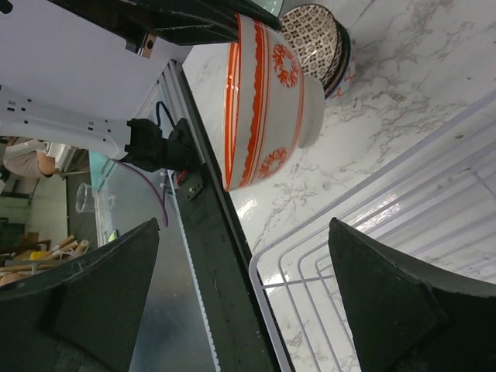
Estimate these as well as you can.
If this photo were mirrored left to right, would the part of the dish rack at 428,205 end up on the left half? yes
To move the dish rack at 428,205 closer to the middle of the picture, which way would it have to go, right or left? left
